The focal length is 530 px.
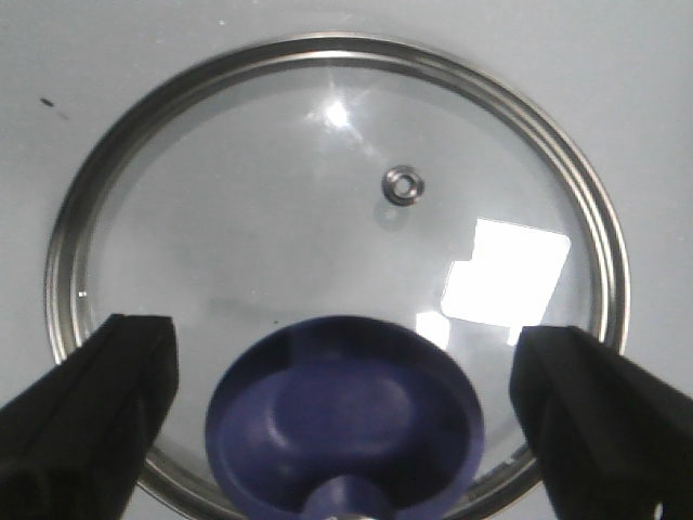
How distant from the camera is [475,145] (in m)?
0.157

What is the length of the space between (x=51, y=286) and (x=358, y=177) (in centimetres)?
9.9

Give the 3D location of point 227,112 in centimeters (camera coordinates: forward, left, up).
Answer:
(15.3, 3.4, 3.5)

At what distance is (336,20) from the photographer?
0.478 ft

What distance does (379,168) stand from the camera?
15.9cm

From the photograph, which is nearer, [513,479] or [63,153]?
[63,153]

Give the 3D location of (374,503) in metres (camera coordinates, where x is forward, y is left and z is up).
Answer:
(0.125, -0.006, -0.063)

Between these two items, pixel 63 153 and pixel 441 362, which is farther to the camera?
pixel 63 153

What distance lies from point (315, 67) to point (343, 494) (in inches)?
4.37

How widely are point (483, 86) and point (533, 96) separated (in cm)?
1.6

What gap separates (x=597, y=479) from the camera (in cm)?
6.9

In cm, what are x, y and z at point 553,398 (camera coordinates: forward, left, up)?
(8.4, -3.3, -2.6)

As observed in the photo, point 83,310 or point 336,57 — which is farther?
point 83,310

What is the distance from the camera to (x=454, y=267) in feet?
0.556

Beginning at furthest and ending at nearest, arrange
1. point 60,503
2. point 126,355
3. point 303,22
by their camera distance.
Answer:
point 303,22
point 126,355
point 60,503

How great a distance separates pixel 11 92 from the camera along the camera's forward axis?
15.0cm

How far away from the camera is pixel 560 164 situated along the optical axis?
158mm

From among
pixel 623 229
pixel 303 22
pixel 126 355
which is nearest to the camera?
pixel 126 355

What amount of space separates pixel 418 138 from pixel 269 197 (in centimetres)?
4.8

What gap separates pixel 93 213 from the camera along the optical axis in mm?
159

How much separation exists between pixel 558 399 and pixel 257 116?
109 millimetres

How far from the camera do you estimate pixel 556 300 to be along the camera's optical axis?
17.4cm
